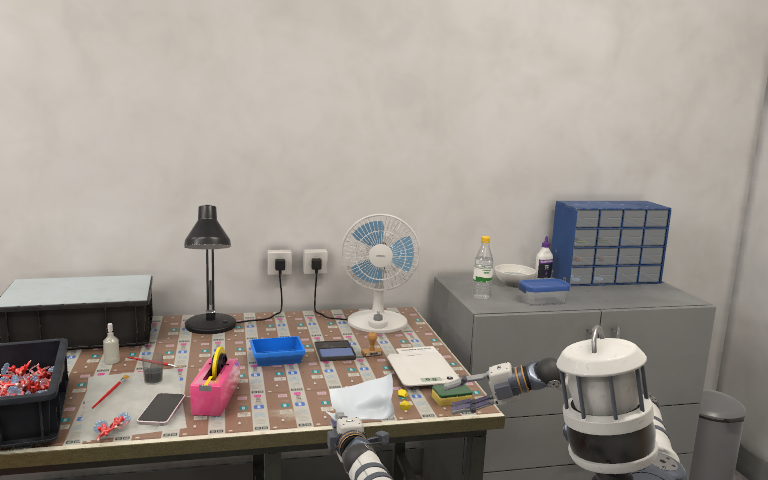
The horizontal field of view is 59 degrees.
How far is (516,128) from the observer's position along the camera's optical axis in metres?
2.541

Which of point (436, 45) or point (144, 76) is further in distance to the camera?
point (436, 45)

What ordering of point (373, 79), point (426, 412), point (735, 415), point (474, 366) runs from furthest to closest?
point (735, 415) > point (373, 79) > point (474, 366) > point (426, 412)

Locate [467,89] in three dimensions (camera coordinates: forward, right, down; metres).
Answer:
(2.463, 0.305, -0.550)

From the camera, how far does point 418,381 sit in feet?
6.158

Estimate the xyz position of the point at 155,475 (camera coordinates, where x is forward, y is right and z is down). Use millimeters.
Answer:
(2519, -854, 881)

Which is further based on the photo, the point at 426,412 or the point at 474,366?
the point at 474,366

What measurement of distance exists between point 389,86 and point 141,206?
3.136 ft

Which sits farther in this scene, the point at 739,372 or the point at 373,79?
the point at 739,372

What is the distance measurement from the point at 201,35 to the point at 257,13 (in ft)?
0.651

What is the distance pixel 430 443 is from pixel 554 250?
902 millimetres

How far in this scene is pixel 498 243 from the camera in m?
2.632

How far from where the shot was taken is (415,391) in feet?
6.088

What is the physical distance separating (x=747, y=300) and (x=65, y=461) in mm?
2634

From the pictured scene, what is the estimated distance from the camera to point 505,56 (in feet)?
8.095

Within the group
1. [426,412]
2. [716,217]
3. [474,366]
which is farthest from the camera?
[716,217]

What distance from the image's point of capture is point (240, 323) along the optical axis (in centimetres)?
231.6

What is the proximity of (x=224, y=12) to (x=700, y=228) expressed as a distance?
6.800 feet

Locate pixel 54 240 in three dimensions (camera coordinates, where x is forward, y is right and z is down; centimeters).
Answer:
(226.1, -110.6, 0.2)

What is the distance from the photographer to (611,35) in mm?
2542

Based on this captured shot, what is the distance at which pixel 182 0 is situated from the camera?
218.2 centimetres

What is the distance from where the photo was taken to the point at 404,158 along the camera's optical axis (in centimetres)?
246.9

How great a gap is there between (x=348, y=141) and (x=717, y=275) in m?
1.715
